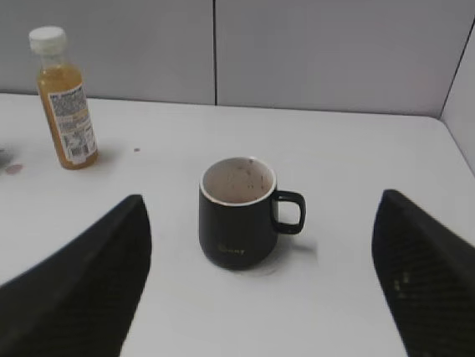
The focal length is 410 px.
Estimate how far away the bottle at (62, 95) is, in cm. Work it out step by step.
True size ≈ 18.4 cm
Opposite edges: (47, 26), (79, 168)
Size in the image = sqrt((79 - 47)^2 + (168 - 26)^2) = 146 px
Distance = focal length * true size / size in the image = 410 * 18.4 / 146 = 51.7 cm
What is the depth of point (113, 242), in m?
0.093
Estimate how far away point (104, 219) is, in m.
0.101
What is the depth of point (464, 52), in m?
0.636
